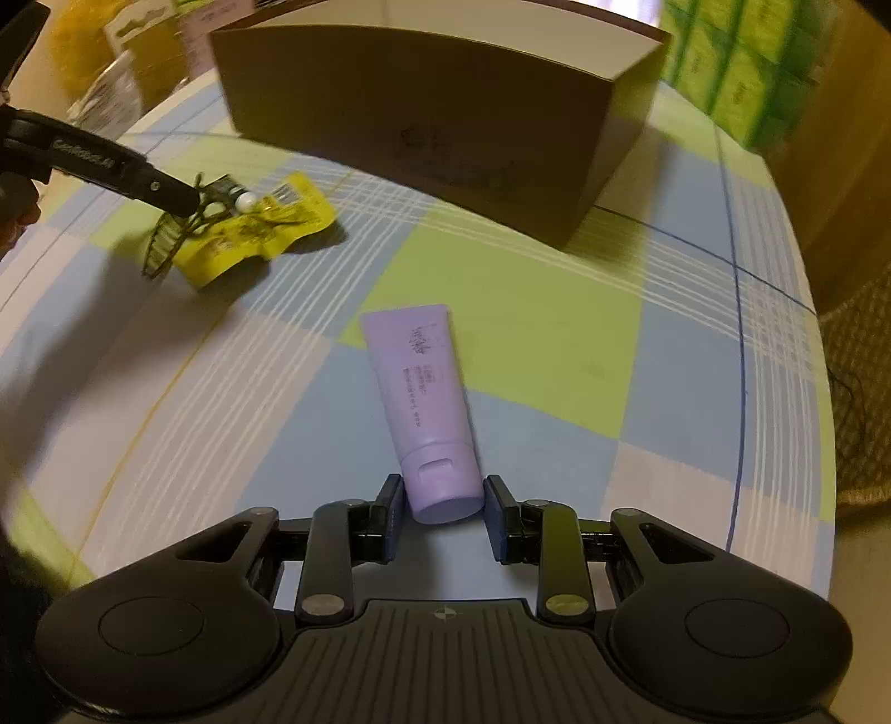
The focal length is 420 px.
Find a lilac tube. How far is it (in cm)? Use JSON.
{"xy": [421, 392], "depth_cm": 14.9}
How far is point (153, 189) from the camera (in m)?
0.157
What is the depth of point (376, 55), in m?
0.187
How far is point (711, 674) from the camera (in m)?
0.036
